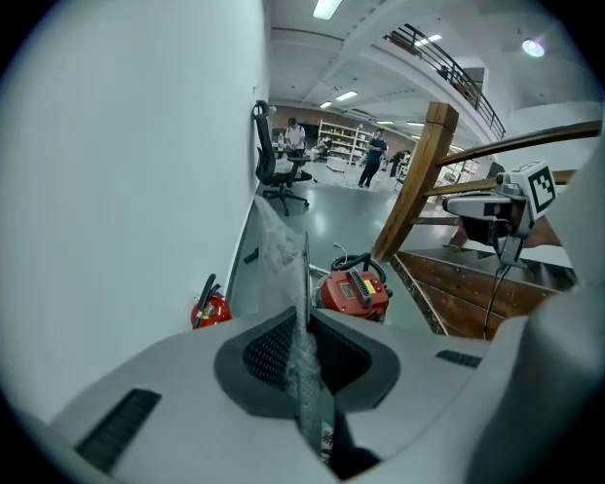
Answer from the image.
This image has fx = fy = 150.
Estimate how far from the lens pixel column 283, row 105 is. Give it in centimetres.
around 423.6 cm
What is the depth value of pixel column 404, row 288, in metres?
around 1.070 m
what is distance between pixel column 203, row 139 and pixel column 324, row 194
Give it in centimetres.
around 217.1 cm
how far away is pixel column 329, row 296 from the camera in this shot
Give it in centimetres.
around 47.8 cm
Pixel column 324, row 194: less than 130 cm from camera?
no
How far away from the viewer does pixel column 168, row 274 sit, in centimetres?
around 30.2 cm
